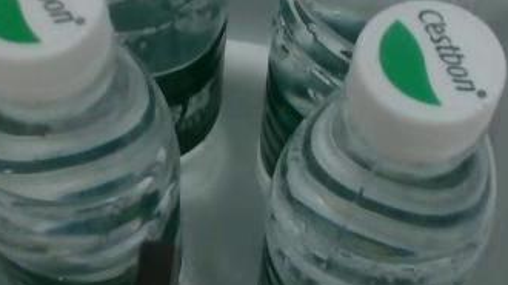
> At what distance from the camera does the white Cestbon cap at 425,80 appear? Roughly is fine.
Its depth is about 19 centimeters.
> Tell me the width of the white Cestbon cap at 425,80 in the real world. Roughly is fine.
It's about 3 centimeters across.
